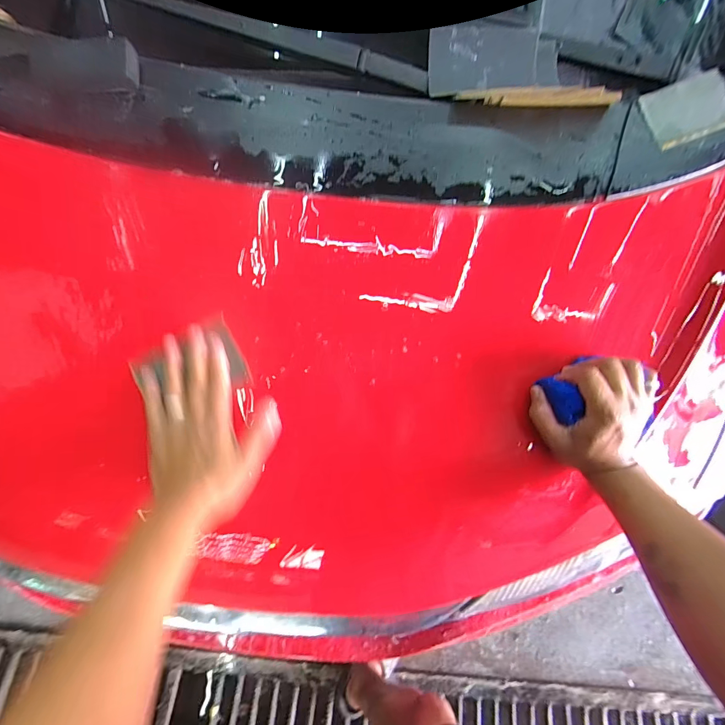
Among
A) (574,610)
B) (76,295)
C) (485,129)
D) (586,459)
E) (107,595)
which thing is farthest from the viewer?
(574,610)

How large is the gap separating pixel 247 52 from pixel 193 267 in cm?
31.5

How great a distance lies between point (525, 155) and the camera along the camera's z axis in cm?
46.9

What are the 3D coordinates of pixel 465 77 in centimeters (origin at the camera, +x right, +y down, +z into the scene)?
(13.7, -37.9, 50.9)

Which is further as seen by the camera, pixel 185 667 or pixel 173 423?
pixel 185 667

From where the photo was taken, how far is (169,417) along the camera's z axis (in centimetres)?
40.4

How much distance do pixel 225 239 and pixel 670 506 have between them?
53.6cm

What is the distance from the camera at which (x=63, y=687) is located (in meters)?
0.252

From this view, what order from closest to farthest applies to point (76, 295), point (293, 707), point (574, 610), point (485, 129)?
point (76, 295) < point (485, 129) < point (293, 707) < point (574, 610)

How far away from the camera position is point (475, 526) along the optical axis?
1.832 feet

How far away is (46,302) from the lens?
1.422 ft

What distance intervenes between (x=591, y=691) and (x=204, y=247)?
149.6cm

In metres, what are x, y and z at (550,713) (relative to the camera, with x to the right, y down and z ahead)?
(0.536, 1.002, 1.022)

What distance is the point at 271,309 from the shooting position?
0.428 m

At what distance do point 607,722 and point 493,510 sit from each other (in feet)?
3.492

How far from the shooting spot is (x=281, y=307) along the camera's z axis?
42.8 cm

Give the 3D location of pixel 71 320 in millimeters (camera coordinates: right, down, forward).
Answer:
(-326, -47, 432)

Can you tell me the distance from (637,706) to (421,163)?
155.3 cm

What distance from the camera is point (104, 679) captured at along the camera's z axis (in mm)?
260

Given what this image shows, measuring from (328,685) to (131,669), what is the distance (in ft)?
3.320

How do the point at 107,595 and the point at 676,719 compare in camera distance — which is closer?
the point at 107,595

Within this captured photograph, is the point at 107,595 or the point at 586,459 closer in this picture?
the point at 107,595

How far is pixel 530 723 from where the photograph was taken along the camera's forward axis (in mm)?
1014
